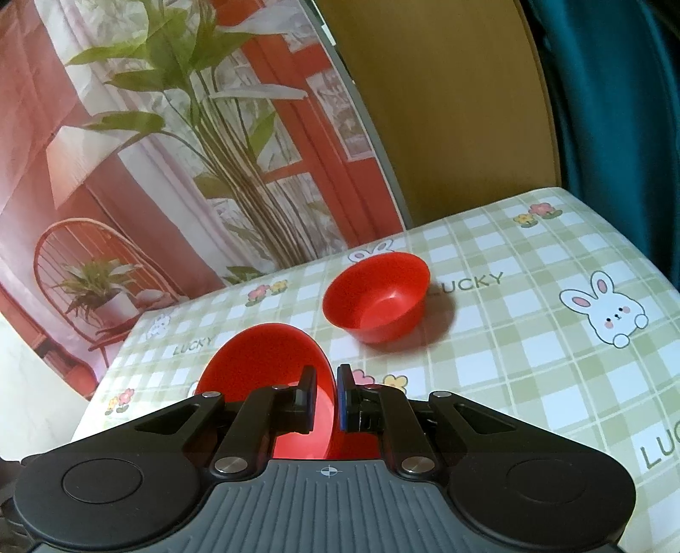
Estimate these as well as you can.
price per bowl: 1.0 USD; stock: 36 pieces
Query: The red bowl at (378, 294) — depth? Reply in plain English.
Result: It's roughly 38.0 centimetres from the lens.
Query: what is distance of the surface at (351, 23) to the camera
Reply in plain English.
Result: Close to 34.2 centimetres.
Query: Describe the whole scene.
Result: A black and grey gripper reaches over a table covered with a green and white checked cloth printed with bunnies and flowers. Two red bowls are on the table, one of them tipped up near the gripper's jaws. Behind the table are a printed room scene, a brown panel and a dark teal curtain.
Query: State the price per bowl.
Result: 1.0 USD
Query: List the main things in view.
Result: Gripper, red bowls, checked tablecloth, printed backdrop, brown panel, teal curtain
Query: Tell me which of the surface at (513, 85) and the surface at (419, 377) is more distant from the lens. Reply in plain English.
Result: The surface at (513, 85), by depth.
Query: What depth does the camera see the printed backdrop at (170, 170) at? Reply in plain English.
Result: 48.1 centimetres from the camera.
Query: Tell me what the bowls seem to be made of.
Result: Plastic, it seems
